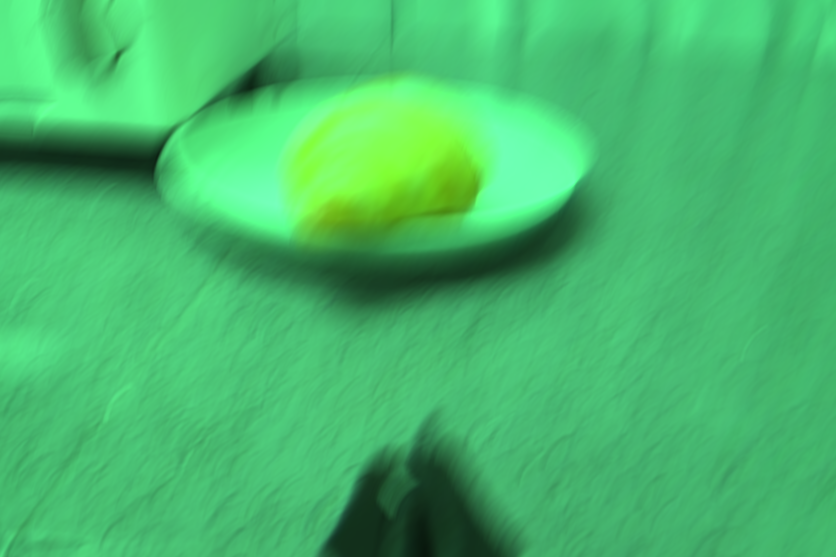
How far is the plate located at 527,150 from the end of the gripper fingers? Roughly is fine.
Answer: 31 centimeters
